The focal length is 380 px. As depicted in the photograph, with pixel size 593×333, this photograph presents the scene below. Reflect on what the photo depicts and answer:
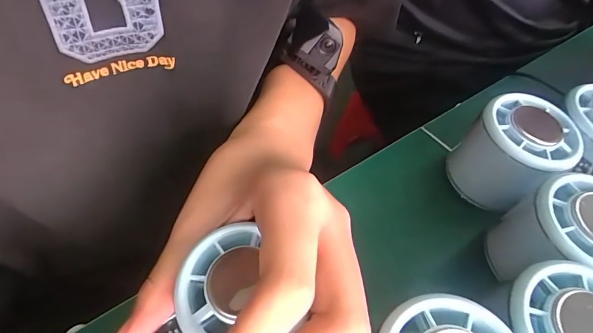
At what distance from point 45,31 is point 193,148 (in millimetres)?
105

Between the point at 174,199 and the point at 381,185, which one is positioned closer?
the point at 174,199

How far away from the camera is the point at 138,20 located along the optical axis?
0.21m

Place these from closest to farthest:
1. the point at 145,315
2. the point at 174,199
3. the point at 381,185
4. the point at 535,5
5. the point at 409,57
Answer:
the point at 145,315, the point at 174,199, the point at 381,185, the point at 535,5, the point at 409,57

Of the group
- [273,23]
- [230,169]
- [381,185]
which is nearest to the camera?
[230,169]

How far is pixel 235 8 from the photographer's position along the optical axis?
0.743 feet

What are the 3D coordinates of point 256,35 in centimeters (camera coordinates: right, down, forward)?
(-2.5, -8.2, 24.0)

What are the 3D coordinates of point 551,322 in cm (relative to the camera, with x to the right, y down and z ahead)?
(10.4, 6.4, 15.6)

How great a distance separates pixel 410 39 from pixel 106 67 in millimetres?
494

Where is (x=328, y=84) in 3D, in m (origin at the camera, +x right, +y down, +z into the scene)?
(0.026, -0.068, 0.316)

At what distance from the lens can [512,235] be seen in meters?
0.22

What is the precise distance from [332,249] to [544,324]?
0.308ft

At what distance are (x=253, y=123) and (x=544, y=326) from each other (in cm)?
18.0

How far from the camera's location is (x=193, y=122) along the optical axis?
10.04 inches

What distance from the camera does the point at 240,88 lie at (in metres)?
0.25

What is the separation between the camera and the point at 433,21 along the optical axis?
0.56 m

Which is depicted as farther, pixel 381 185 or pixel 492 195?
pixel 381 185

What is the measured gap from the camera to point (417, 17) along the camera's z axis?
586mm

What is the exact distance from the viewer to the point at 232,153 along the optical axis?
20.6 cm

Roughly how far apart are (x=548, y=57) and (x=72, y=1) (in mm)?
450

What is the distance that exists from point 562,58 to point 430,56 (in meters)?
0.19

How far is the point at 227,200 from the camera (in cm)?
18.4
